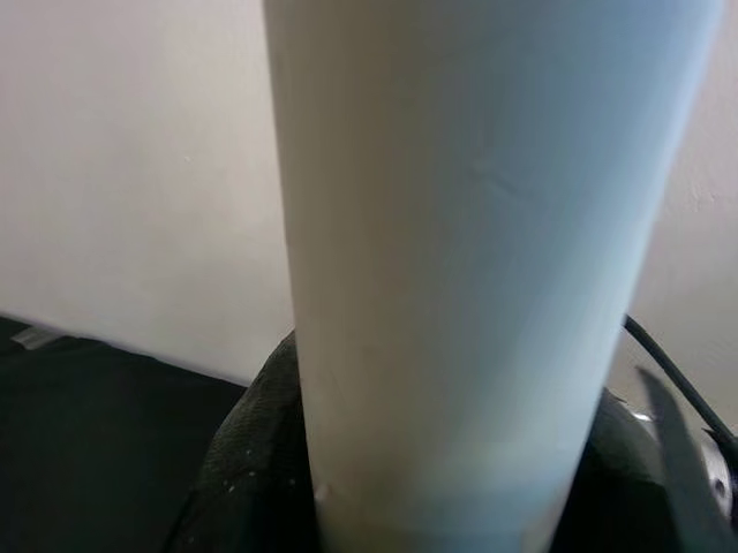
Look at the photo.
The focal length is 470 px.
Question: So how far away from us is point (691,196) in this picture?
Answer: 11.6 inches

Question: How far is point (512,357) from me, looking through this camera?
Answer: 2.4 inches

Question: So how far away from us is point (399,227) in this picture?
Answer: 2.1 inches

